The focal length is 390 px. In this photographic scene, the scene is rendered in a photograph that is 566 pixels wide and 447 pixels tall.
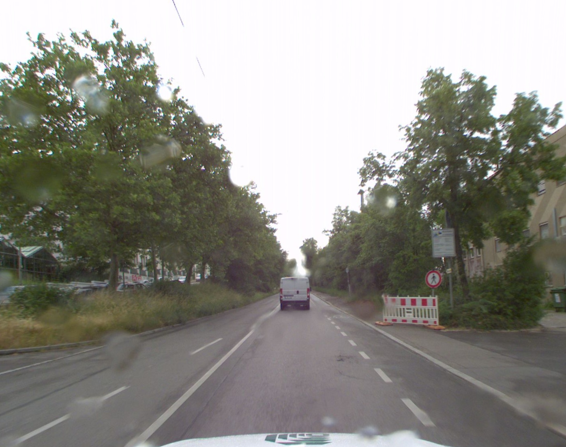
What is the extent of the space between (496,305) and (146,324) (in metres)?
12.6

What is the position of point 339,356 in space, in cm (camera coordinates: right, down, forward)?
(121, 285, 820)

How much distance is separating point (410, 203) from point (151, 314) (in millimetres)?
10868

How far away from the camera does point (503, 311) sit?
12743mm

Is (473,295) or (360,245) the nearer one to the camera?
(473,295)

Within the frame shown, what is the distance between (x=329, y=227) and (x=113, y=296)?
26.5 meters

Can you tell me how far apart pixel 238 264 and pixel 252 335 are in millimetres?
36724

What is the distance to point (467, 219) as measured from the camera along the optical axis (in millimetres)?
16586

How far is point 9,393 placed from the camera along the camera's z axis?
6147mm

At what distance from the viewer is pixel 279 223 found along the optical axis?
41979 mm

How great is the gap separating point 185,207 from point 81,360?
944 cm

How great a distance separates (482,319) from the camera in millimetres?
12346

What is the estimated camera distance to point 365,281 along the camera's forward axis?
33.4 meters

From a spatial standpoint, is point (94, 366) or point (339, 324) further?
point (339, 324)

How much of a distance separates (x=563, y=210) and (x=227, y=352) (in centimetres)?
2370

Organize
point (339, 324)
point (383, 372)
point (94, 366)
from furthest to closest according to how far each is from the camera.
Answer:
point (339, 324), point (94, 366), point (383, 372)

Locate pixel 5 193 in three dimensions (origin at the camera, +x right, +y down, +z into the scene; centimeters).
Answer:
(-1181, -113, 1736)

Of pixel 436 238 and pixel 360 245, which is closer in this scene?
pixel 436 238

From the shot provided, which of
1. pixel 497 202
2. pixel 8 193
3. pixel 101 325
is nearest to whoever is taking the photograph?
pixel 101 325

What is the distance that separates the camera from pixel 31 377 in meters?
7.25

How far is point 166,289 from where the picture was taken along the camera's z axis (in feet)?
77.1

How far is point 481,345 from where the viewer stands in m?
8.97

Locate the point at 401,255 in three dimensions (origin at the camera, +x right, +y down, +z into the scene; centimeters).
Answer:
(760, 212, 2514)
